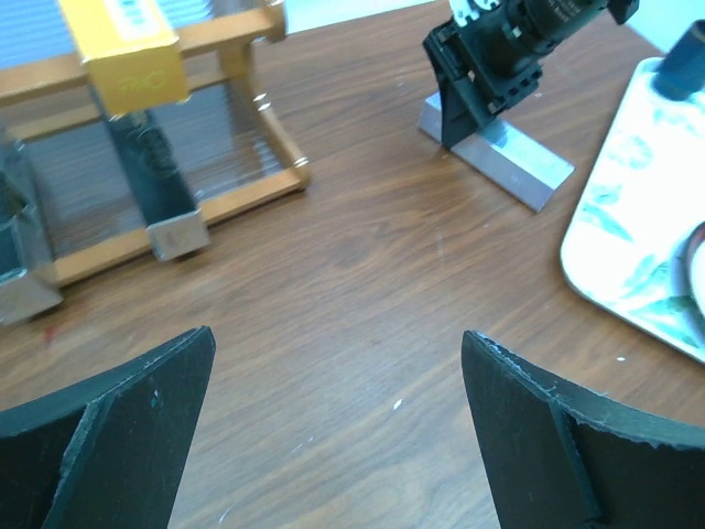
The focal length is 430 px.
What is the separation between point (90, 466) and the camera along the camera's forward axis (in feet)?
0.265

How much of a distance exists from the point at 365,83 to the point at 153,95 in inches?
13.16

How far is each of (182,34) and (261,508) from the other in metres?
0.333

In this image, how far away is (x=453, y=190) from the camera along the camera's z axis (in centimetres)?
46.2

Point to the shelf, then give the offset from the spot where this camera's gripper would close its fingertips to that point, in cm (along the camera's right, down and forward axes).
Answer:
[264, 182], offset (-8.2, -10.6, 25.9)

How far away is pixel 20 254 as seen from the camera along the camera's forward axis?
296 mm

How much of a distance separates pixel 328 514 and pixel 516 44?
398 millimetres

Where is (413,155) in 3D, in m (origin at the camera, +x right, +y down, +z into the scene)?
(0.060, -0.125, 0.480)

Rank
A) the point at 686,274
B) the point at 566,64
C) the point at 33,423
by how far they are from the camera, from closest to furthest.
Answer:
the point at 33,423
the point at 686,274
the point at 566,64

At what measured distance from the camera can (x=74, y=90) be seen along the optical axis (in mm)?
444

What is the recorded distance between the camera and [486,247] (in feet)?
1.411

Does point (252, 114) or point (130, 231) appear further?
point (252, 114)

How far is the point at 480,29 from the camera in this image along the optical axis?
378 mm

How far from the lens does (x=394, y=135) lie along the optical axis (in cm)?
49.2

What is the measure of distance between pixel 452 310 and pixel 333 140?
22.9 cm

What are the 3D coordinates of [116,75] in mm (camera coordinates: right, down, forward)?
(-131, -104, 229)

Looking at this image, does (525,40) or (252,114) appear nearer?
(525,40)

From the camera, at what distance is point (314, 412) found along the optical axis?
335mm
